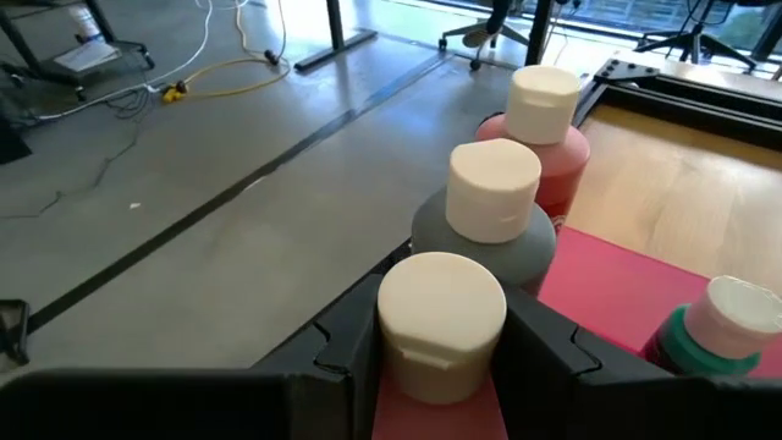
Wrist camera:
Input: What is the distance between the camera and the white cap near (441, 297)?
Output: Approximately 3.2 inches
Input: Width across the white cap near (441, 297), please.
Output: Approximately 0.9 inches
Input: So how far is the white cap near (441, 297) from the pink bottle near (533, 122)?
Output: Approximately 4.0 inches
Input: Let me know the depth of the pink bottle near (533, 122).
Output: Approximately 6.2 inches
